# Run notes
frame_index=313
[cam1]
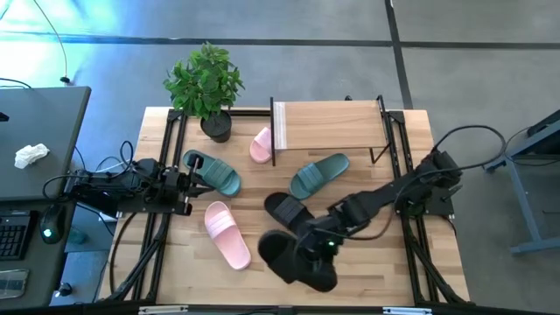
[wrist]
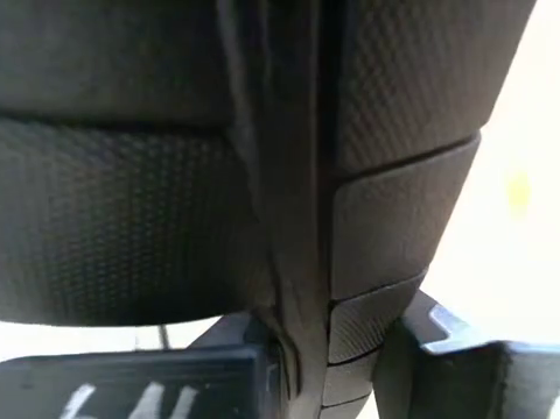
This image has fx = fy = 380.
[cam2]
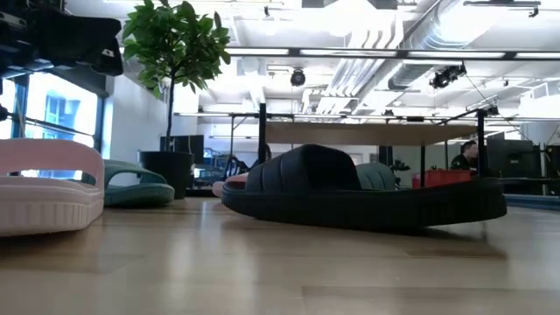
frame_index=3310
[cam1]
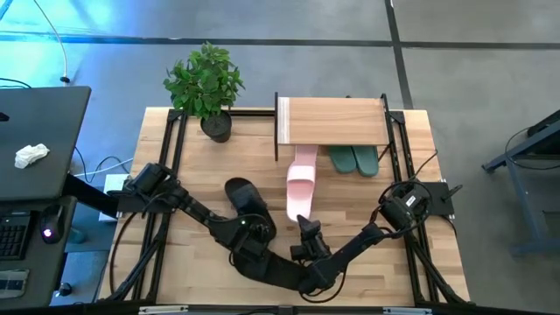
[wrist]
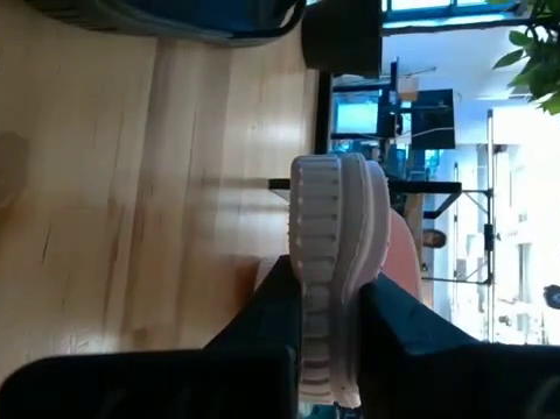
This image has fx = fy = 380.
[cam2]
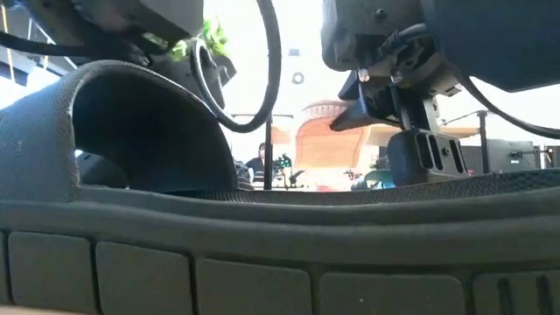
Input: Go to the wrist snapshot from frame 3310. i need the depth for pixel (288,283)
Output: 8.6 centimeters
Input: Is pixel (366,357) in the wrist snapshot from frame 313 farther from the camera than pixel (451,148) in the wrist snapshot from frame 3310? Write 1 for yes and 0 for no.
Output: 0
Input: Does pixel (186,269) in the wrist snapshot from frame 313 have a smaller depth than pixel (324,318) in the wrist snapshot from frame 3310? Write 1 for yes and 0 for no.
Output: 1
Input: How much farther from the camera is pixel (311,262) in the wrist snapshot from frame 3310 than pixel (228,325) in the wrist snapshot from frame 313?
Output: 2.1 centimeters
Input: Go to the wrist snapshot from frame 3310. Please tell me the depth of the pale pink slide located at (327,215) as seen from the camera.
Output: 9.0 centimeters
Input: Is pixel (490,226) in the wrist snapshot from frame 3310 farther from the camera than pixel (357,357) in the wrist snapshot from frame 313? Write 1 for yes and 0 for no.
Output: 1
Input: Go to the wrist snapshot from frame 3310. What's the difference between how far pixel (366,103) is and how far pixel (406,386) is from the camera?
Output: 334.0 centimeters
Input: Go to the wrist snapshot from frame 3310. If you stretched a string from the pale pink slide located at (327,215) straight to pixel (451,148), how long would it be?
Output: 336.5 centimeters
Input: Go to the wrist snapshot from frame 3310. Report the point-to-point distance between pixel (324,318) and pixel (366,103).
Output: 354.5 centimeters
